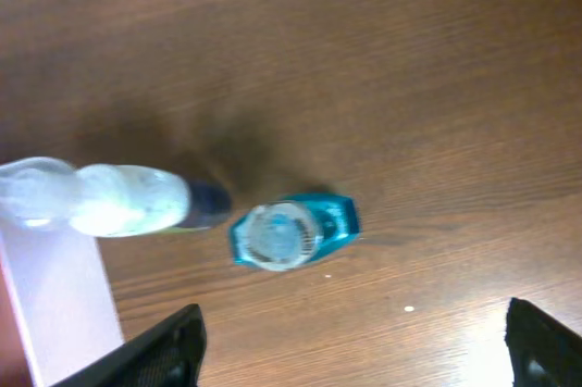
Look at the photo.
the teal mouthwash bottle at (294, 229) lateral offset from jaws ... left: 2.1 cm
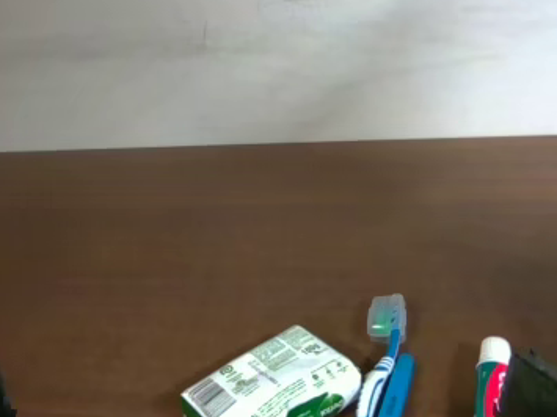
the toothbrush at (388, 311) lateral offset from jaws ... right: 8.5 cm
